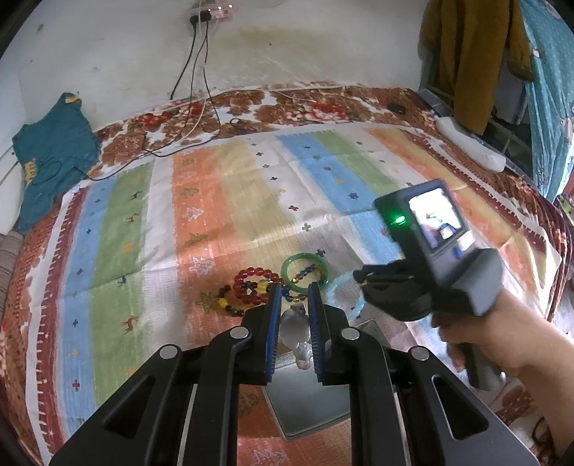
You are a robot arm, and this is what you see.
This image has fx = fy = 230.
For the point at (113, 116) and the point at (428, 115), whose distance to the camera is larger?
Answer: the point at (428, 115)
Which is nearest the camera out of the point at (469, 352) and the point at (369, 96)?
Answer: the point at (469, 352)
Let me know the depth of the point at (204, 416). Roughly is fine.
Answer: around 41 millimeters
How far is the point at (204, 416) away from the point at (113, 116)? Roughly is fine.
Answer: around 1121 millimeters
